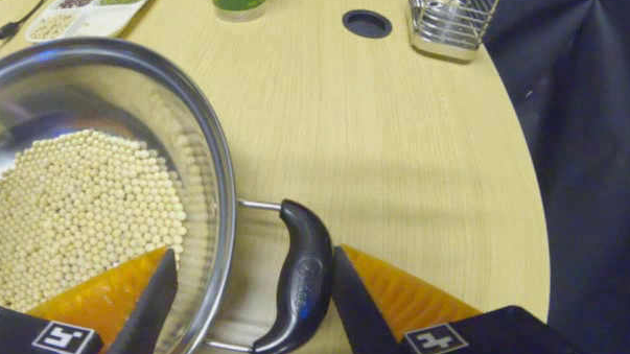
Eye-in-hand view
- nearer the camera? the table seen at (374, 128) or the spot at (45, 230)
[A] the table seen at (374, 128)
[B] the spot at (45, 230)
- B
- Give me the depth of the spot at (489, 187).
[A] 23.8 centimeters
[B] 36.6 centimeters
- A
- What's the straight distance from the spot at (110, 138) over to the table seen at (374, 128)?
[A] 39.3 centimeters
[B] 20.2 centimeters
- B
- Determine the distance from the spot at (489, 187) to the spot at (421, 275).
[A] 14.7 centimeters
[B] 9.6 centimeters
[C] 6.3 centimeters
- B
